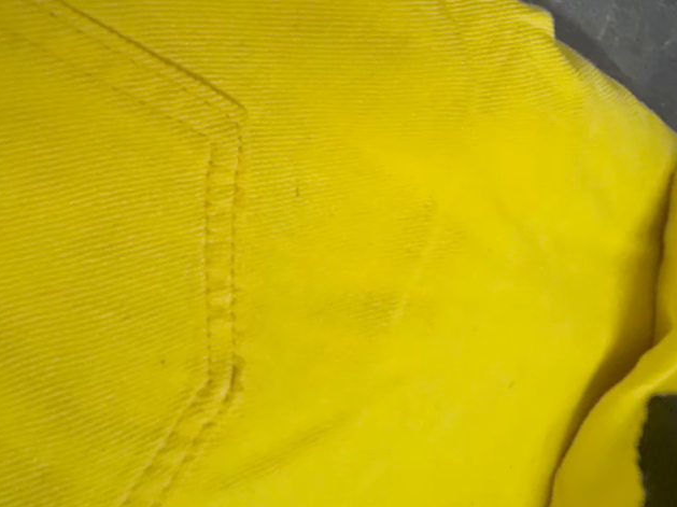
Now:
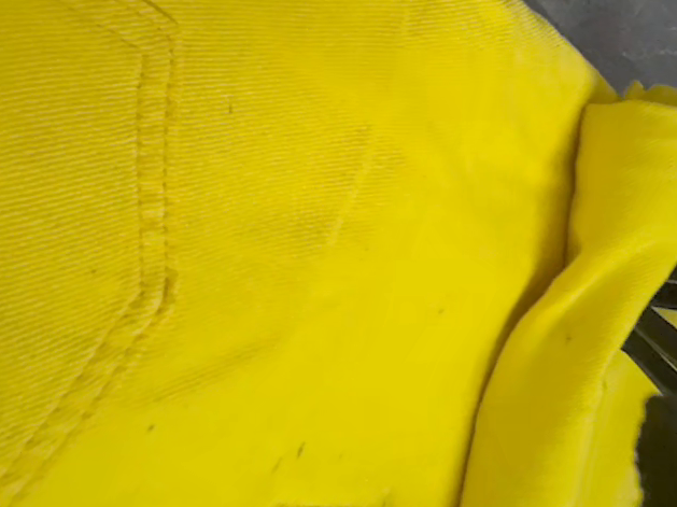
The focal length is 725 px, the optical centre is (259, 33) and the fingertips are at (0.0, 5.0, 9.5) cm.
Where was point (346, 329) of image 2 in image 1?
[412, 407]
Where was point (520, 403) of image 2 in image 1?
[600, 482]
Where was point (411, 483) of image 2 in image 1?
out of view
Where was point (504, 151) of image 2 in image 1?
[581, 222]
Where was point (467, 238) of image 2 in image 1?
[540, 311]
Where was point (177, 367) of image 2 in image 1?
[243, 453]
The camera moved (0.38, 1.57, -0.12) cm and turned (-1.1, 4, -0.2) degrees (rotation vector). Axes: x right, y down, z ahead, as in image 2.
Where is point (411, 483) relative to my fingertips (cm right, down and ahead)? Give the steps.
Same point in image 1: out of view, so can't triangulate
Depth by eye ≈ 26.6 cm
Right of the camera ≈ 5.6 cm
Down from the camera ≈ 15.5 cm
Offset = (right, down, depth) - fingertips = (5.6, 15.5, 26.6) - (0.0, 5.0, 9.5) = (5.6, 10.5, 17.1) cm
Between the fingers? no
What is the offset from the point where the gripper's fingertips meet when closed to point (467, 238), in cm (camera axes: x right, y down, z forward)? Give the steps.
Same point in image 1: (540, 311)
Lens distortion: small, but non-square pixels can throw off triangulation
Depth by eye ≈ 25.5 cm
Right of the camera ≈ 7.3 cm
Down from the camera ≈ 6.7 cm
Offset = (right, down, depth) - fingertips = (7.3, 6.7, 25.5) - (0.0, 5.0, 9.5) = (7.3, 1.7, 16.0) cm
Between the fingers? no
